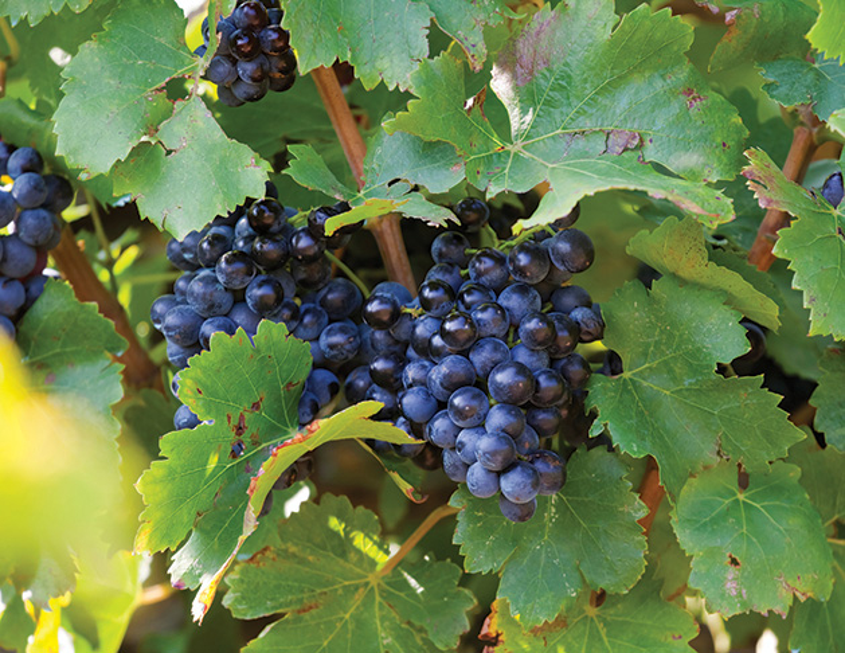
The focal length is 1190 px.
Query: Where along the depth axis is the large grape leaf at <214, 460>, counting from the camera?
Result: 0.455 m
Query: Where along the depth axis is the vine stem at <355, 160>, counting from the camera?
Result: 0.502 m
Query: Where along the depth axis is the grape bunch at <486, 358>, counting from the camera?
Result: 0.440 m
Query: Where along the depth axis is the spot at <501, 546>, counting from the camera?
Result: 0.463 m
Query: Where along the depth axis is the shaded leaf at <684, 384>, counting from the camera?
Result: 0.462 m
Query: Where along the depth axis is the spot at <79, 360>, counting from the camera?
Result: 0.528 m
